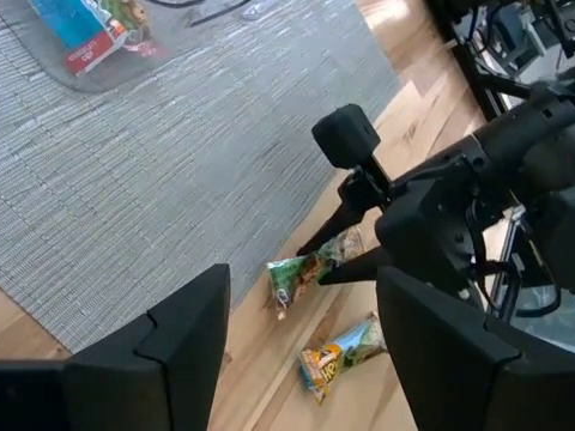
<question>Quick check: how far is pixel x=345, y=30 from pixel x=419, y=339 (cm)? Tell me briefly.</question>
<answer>About 45.5 centimetres apart.</answer>
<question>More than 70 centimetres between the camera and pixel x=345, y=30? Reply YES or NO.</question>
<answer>NO</answer>
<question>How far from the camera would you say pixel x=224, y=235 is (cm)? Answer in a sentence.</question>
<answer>Pixel x=224, y=235 sits about 28.5 centimetres away.</answer>
